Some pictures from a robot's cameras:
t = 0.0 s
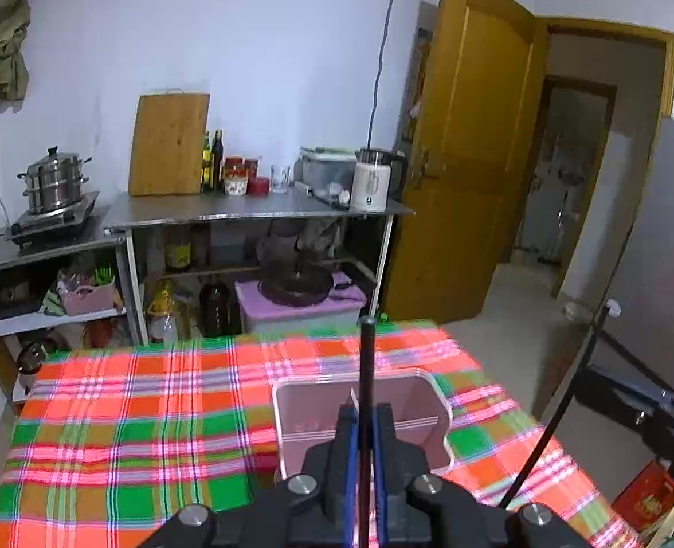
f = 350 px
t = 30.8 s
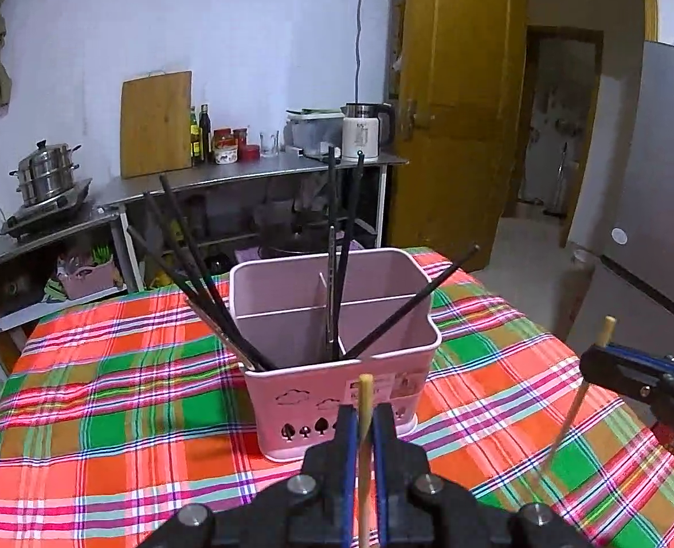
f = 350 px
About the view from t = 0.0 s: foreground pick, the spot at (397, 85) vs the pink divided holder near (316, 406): The pink divided holder near (316, 406).
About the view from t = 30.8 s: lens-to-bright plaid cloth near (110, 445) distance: 0.8 ft.
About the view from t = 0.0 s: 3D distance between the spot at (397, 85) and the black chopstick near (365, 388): 6.1 ft.
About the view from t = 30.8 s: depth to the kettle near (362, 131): 4.2 ft.
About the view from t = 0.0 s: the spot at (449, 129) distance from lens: 4.8 ft.
